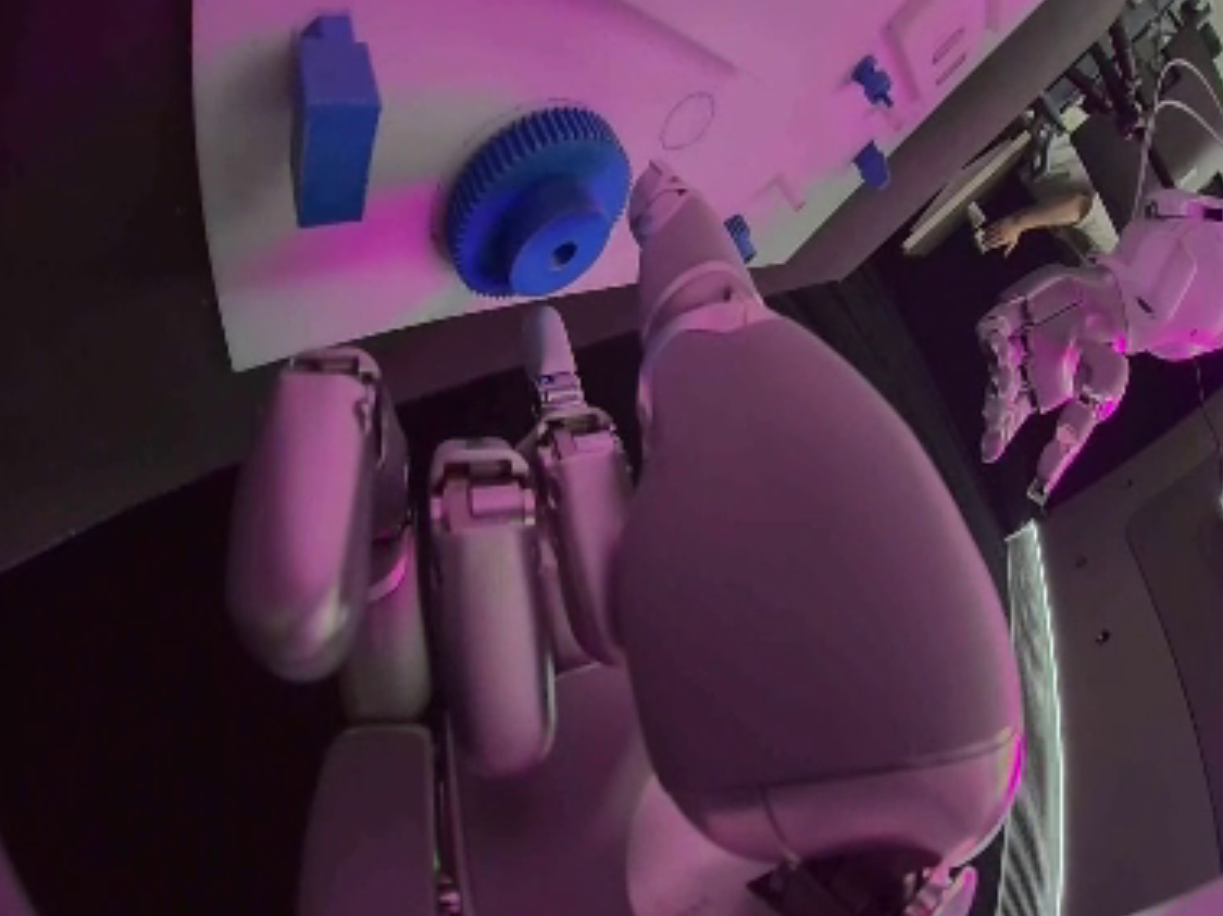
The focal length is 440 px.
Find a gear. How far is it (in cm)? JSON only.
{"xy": [536, 203], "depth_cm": 11.3}
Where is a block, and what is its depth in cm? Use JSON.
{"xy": [334, 112], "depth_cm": 5.0}
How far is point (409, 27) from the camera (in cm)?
6.7
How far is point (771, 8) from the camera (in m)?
0.109
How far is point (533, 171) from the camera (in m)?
0.109
